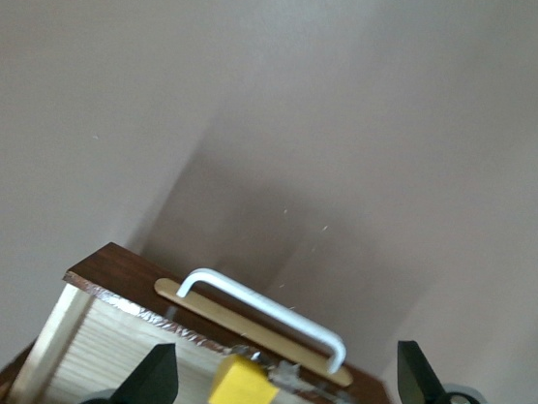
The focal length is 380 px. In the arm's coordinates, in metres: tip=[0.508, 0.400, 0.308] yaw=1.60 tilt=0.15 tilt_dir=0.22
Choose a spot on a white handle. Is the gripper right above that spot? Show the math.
White handle: at (325, 336)
Where the gripper would land: (293, 195)
Offset right in the image ~ 0.028 m
Offset up in the image ~ -0.103 m
Image right, in the arm's axes = (cos(yaw), sin(yaw)) = (cos(1.60), sin(1.60)) = (-0.029, 1.000)
Image up, in the arm's axes = (-sin(yaw), cos(yaw)) = (-1.000, -0.029)
Move = offset right * image right + offset up * image up = 0.028 * (-0.029, 1.000) + (-0.103) * (-1.000, -0.029) = (0.102, 0.031) m
New position = tip + move = (0.508, 0.400) + (0.102, 0.031) = (0.610, 0.431) m
Length of the move = sqrt(0.102**2 + 0.031**2) = 0.107 m
Lined up (within 0.02 m)? 0.107 >= 0.02, so no
